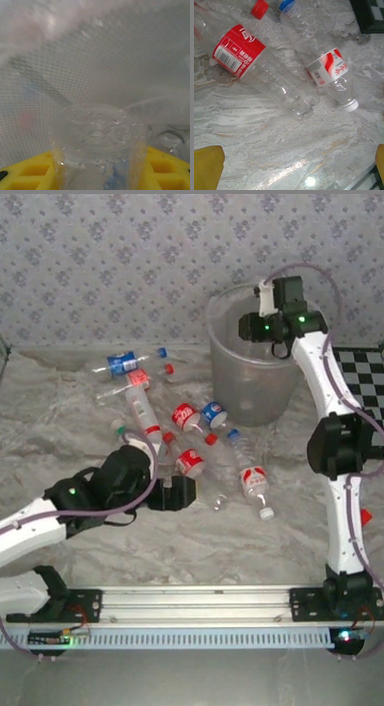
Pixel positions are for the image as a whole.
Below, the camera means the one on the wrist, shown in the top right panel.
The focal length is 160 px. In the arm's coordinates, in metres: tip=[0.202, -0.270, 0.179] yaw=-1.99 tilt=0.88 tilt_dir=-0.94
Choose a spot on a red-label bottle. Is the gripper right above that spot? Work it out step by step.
Red-label bottle: pixel (240, 49)
Going straight down, the gripper lands at: (242, 145)
Gap right in the picture ~ -0.028 m
Gap up in the picture ~ 0.118 m
Picture right, in the arm's axes = (cos(yaw), sin(yaw)) = (cos(-1.99), sin(-1.99)) = (-0.407, -0.913)
Picture up, in the arm's axes = (-sin(yaw), cos(yaw)) = (0.913, -0.407)
Move = gap right * picture right + gap up * picture up = -0.028 * (-0.407, -0.913) + 0.118 * (0.913, -0.407) = (0.119, -0.022) m
New position = tip + move = (0.202, -0.270) + (0.119, -0.022) = (0.321, -0.292) m
Length of the move = sqrt(0.119**2 + (-0.022)**2) = 0.121 m
Lined up (within 0.02 m)? 0.121 >= 0.02, so no
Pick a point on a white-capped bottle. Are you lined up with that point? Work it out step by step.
White-capped bottle: pixel (328, 67)
Going straight down, the gripper lands at: (242, 145)
Gap right in the picture ~ 0.119 m
Gap up in the picture ~ 0.129 m
Picture right, in the arm's axes = (cos(yaw), sin(yaw)) = (cos(-1.99), sin(-1.99)) = (-0.407, -0.913)
Picture up, in the arm's axes = (-sin(yaw), cos(yaw)) = (0.913, -0.407)
Move = gap right * picture right + gap up * picture up = 0.119 * (-0.407, -0.913) + 0.129 * (0.913, -0.407) = (0.069, -0.161) m
New position = tip + move = (0.202, -0.270) + (0.069, -0.161) = (0.271, -0.431) m
Length of the move = sqrt(0.069**2 + (-0.161)**2) = 0.175 m
Lined up (within 0.02 m)? 0.175 >= 0.02, so no
